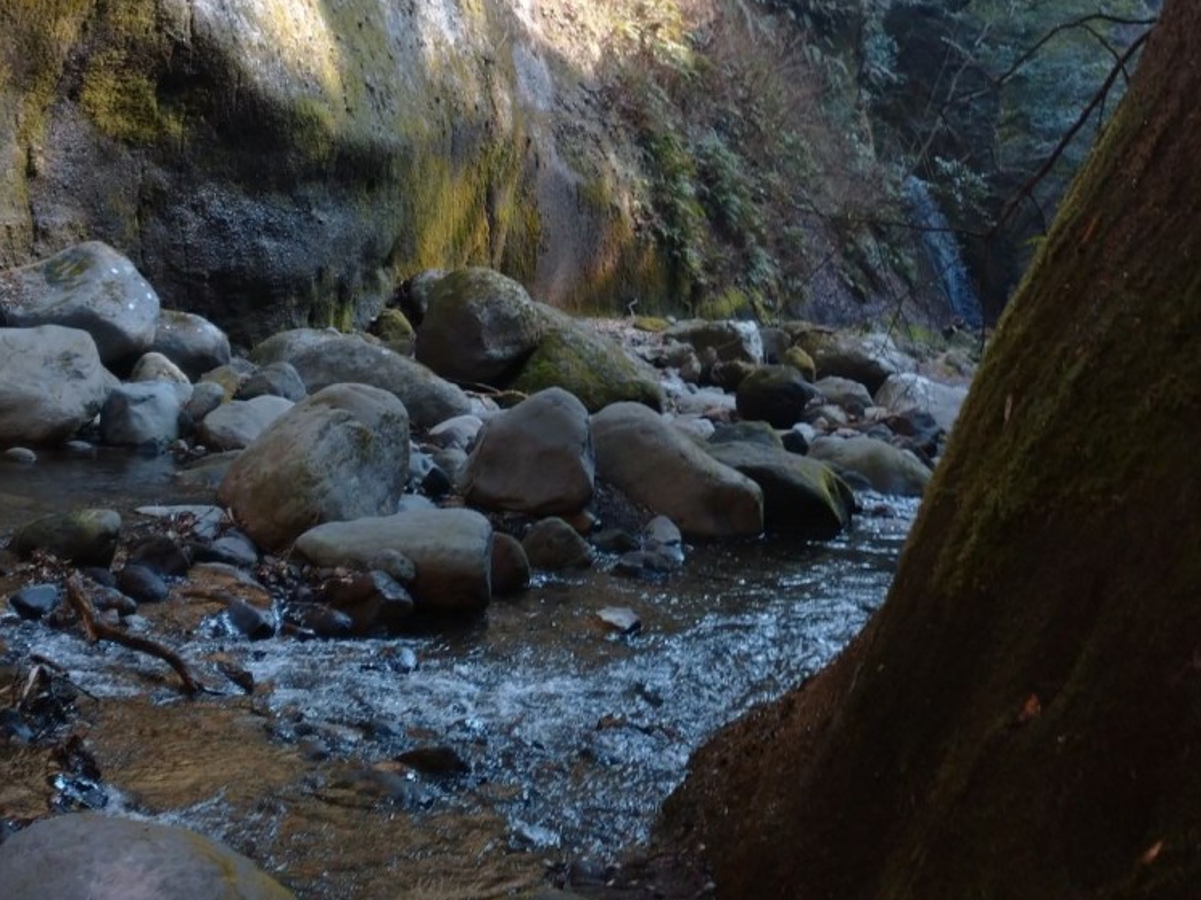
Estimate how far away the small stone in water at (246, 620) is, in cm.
379.7
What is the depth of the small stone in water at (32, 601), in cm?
364.8
